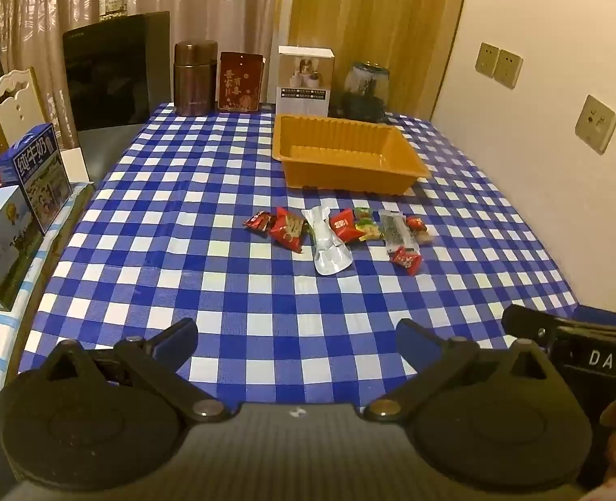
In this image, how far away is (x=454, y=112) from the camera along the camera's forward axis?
0.783m

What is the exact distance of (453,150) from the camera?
0.759m

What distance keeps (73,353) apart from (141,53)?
37.81 inches

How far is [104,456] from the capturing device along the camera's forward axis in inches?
1.44

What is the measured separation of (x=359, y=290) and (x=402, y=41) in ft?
2.533

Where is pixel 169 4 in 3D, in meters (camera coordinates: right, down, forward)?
(-0.707, -1.281, 1.051)

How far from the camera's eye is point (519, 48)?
0.470 metres

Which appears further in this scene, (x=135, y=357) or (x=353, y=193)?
(x=353, y=193)

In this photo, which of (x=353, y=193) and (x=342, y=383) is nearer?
(x=342, y=383)

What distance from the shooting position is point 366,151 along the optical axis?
0.641m

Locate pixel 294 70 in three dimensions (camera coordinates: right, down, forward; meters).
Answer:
(-0.028, -0.426, 0.626)

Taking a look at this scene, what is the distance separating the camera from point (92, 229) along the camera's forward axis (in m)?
0.364

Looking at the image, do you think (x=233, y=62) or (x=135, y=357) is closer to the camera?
(x=135, y=357)

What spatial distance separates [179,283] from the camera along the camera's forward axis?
0.333 meters

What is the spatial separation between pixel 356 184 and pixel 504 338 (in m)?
0.344

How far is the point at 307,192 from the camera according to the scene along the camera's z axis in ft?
1.652

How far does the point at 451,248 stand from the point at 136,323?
1.512 feet

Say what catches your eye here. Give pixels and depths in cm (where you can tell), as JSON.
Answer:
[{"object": "empty orange plastic tray", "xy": [348, 167], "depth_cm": 47.3}, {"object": "glass jar", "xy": [366, 88]}, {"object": "clear dark-striped packet", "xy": [400, 232]}, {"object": "brown flask", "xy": [195, 78], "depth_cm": 61.0}, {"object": "white box", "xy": [305, 80], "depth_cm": 64.9}, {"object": "wall", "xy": [548, 133]}]
